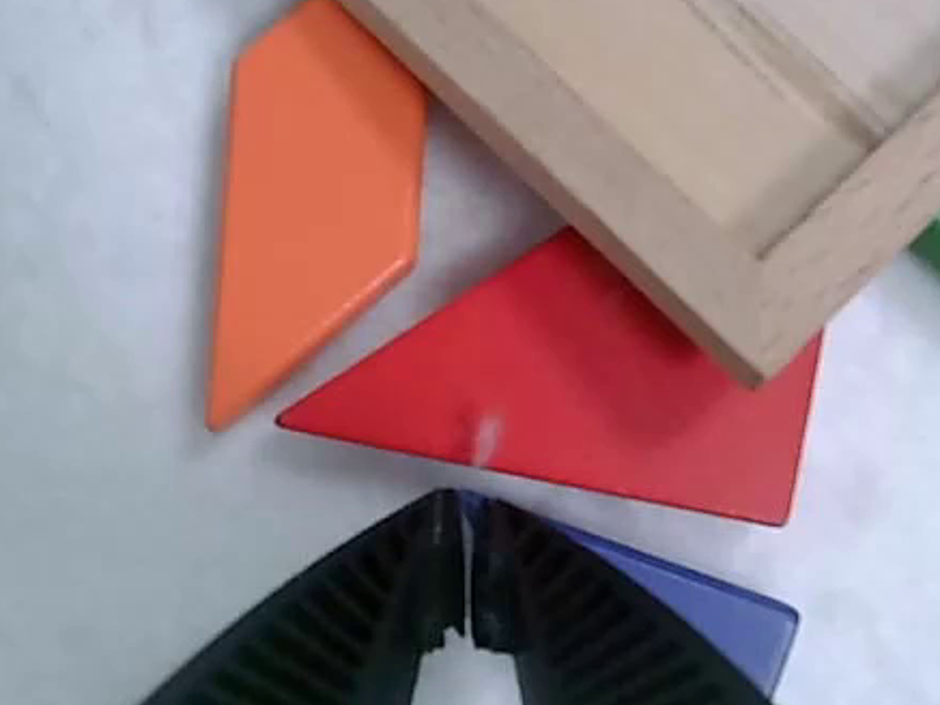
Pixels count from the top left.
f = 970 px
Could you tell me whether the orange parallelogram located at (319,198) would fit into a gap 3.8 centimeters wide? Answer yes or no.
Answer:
yes
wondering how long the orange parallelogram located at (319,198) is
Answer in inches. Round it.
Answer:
2
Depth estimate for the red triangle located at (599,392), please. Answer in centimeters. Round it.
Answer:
14
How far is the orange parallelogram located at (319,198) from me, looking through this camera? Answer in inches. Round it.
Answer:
5
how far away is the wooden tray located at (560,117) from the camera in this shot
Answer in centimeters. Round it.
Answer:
13
